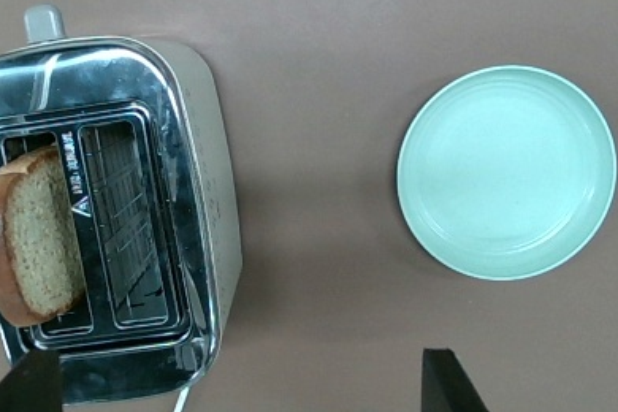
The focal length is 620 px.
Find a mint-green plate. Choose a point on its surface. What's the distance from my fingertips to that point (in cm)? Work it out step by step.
Where the fingertips would meet: pixel (244, 362), depth: about 16.4 cm
Mint-green plate: pixel (507, 171), depth: about 57.0 cm
Forward = object depth - fingertip depth = 57.0 - 16.4 = 40.6 cm
Right of the fingertips: about 22.0 cm
Down from the fingertips: about -2.4 cm
Distance = sqrt(forward^2 + right^2 + down^2) = sqrt(40.6^2 + 22.0^2 + (-2.4)^2) = 46.2 cm
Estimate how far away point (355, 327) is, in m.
0.599
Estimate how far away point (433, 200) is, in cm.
57.3
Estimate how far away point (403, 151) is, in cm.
55.4
